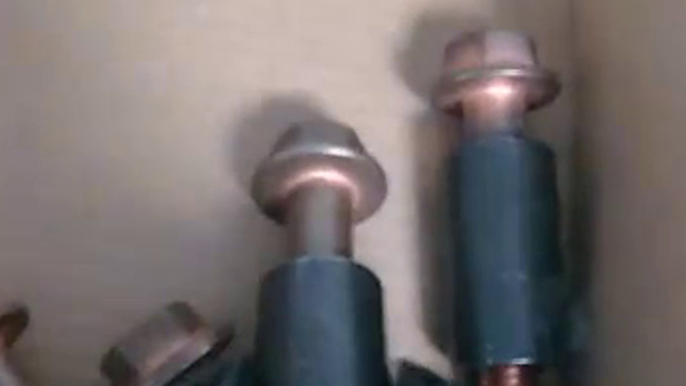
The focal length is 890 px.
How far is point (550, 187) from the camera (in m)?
0.14
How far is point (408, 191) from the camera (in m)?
0.15
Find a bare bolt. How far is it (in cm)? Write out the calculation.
Pixel: (172, 339)
Edge pixels: (112, 383), (204, 321)
Size in the image = sqrt((204 - 112)^2 + (383 - 321)^2) = 111 px
Physical size: about 1.6 cm
Depth = focal length * physical size / size in the image = 890 * 1.6 / 111 = 12.8 cm
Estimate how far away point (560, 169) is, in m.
0.15
